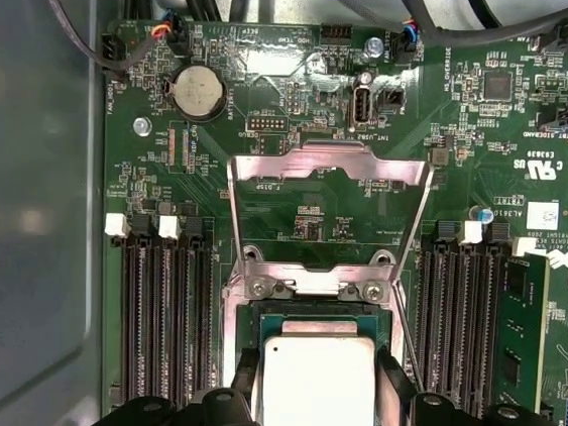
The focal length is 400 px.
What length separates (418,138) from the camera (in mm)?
167

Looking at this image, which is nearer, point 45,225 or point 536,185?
point 45,225

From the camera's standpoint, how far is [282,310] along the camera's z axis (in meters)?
0.156

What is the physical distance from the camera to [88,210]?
16.4 centimetres

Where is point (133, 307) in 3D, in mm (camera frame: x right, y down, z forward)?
(-64, 40, 169)

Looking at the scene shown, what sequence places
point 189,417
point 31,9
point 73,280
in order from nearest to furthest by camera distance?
point 189,417 → point 31,9 → point 73,280

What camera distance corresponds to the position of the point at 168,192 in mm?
170

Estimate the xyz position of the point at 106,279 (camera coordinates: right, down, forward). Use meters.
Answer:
(-0.075, 0.028, 0.170)

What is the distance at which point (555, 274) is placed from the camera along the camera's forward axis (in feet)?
0.546

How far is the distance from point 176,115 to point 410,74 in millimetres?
99

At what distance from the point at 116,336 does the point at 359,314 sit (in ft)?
0.341

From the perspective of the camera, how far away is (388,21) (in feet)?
0.446

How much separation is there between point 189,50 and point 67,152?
0.063 meters

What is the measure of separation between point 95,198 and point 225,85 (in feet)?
0.235

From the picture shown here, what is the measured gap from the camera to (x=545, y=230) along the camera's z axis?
16.6cm

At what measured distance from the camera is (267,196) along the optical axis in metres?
0.169

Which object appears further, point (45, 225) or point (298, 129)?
point (298, 129)

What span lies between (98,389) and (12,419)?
5.3 cm

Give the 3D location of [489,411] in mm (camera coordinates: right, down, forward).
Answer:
(53, 51, 100)

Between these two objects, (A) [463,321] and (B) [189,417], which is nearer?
(B) [189,417]

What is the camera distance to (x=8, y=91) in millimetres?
119

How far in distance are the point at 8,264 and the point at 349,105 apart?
13.4cm

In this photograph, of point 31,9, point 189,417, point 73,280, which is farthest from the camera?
point 73,280
